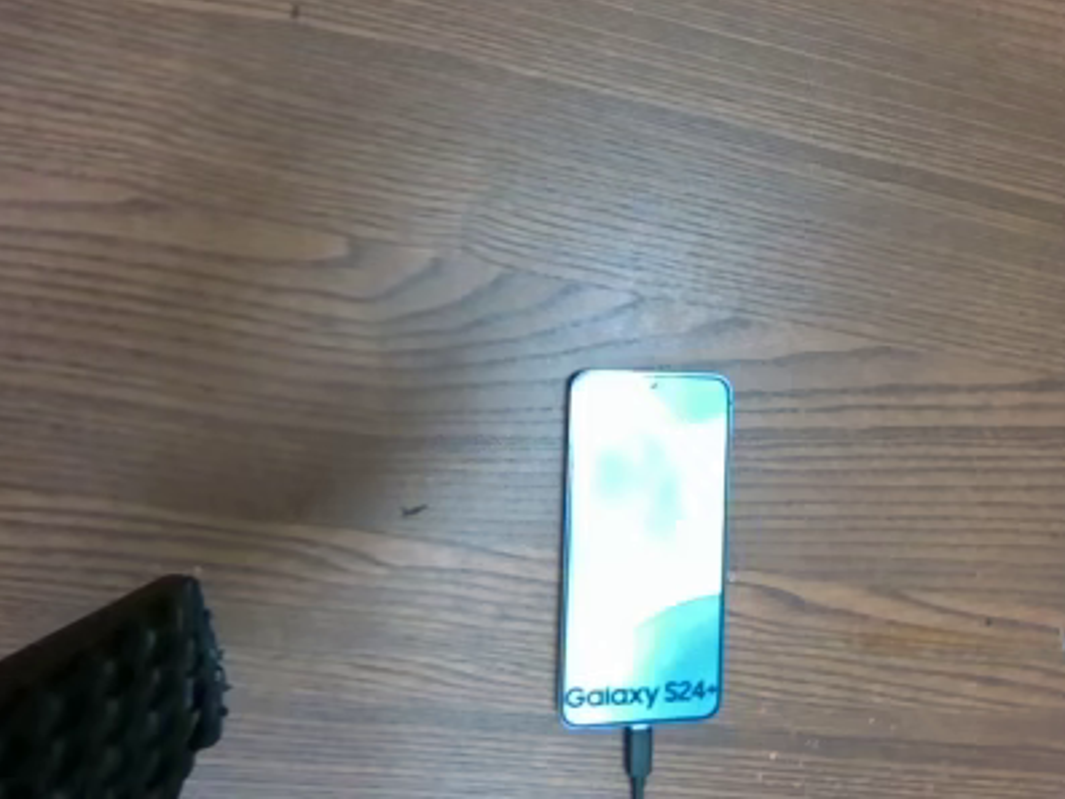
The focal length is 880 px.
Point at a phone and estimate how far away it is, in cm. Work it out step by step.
Pixel: (647, 419)
Endpoints: (640, 721), (651, 373)
Size in the image = sqrt((651 - 640)^2 + (721 - 373)^2) = 348 px
Real size ≈ 15.5 cm
Distance from the camera = focal length * real size / size in the image = 880 * 15.5 / 348 = 39.2 cm
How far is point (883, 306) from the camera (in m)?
0.44
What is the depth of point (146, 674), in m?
0.07
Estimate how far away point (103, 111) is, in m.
0.35
